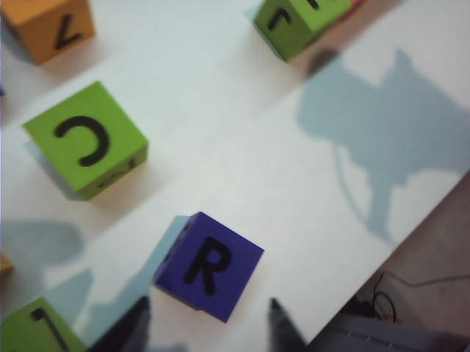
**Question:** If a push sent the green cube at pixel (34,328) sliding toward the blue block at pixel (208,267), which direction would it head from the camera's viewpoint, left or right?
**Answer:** Right

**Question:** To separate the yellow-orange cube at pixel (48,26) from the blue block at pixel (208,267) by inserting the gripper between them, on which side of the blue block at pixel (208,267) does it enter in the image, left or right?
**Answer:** Left

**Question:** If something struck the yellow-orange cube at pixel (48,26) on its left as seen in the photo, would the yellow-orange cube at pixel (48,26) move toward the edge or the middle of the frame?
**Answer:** The middle

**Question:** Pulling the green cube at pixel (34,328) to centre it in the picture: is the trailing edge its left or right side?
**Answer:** Left

